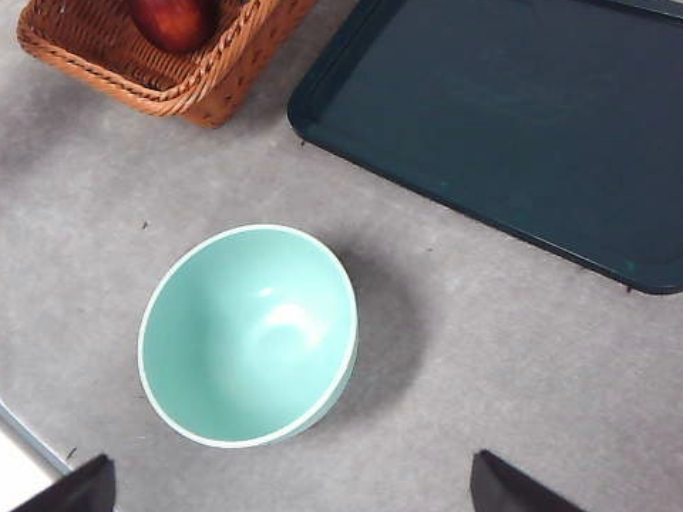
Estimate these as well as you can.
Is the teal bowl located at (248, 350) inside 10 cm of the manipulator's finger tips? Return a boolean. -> False
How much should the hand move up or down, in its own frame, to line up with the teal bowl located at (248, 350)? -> 8.1 cm down
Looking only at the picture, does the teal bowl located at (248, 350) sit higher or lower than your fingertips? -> Higher
